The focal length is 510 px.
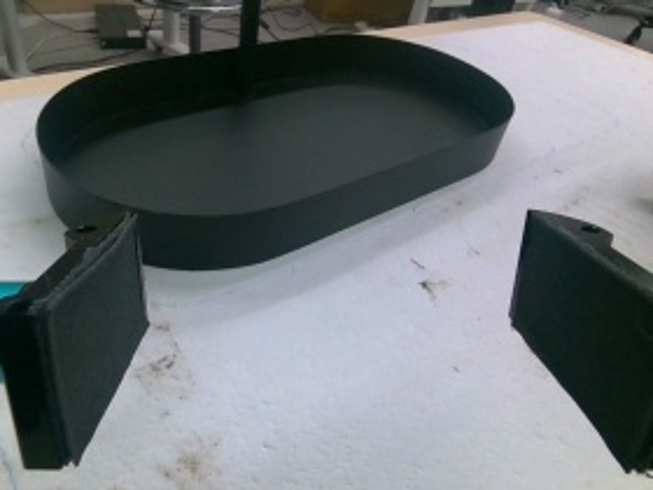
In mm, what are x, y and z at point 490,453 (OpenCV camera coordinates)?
(54, 70, 175)

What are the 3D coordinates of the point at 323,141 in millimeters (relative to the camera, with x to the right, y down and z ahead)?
(-3, -65, 318)

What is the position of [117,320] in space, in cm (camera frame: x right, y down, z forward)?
(-3.8, 1.4, 8.9)

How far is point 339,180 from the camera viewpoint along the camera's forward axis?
0.937ft

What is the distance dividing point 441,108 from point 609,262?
12.32 inches

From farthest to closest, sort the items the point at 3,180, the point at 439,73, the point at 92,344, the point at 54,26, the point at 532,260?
the point at 54,26 > the point at 439,73 > the point at 3,180 > the point at 532,260 > the point at 92,344

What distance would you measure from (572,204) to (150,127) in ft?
0.84

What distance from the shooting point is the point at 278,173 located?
0.28 m

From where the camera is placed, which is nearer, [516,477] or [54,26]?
[516,477]

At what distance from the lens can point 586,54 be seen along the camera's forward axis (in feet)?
1.85

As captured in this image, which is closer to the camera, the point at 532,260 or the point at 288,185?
the point at 532,260

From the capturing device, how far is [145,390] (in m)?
0.17

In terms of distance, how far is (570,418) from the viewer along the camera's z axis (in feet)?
0.63

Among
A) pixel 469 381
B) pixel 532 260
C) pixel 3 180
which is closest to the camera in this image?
pixel 532 260

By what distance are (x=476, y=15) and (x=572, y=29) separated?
0.82 m

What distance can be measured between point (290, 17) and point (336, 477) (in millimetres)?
2657

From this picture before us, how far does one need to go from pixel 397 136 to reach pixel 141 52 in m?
1.86

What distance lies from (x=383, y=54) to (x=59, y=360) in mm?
370

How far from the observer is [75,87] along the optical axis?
25.9 cm

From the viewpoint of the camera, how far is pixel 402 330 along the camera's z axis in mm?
209

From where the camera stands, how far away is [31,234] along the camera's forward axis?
212mm

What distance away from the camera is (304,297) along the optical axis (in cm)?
21.4

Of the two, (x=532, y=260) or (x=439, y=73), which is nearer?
(x=532, y=260)
